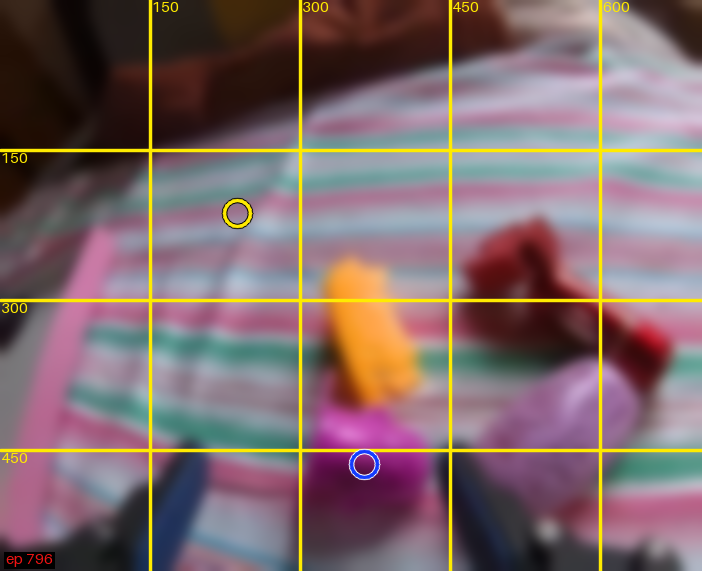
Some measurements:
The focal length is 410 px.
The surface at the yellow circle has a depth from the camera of 28.3 cm.
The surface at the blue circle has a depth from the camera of 11.9 cm.
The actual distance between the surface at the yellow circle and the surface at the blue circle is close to 21.5 cm.
